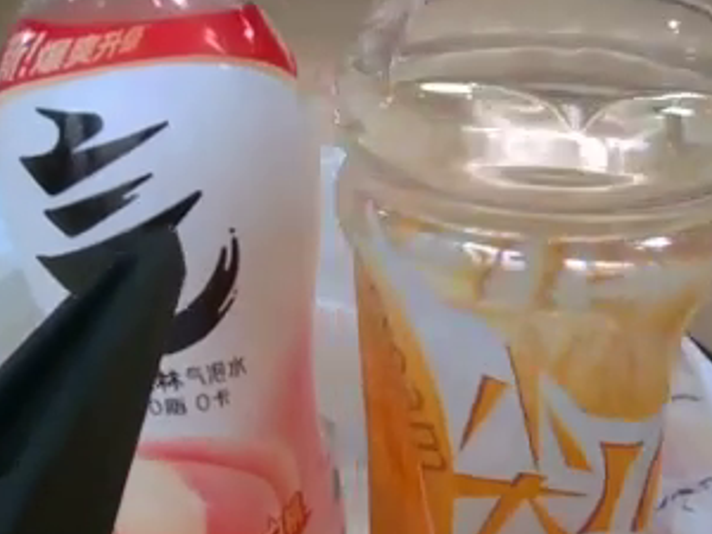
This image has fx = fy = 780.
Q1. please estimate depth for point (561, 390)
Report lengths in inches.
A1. The camera is 4.1 in from point (561, 390).

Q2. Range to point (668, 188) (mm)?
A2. Roughly 96 mm.

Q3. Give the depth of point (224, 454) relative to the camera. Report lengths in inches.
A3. Estimated at 7.0 in.

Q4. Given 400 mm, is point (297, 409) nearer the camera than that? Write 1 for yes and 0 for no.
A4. 1

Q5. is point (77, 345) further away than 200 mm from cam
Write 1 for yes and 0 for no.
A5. 0

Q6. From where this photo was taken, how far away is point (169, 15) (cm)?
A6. 14.3 cm.

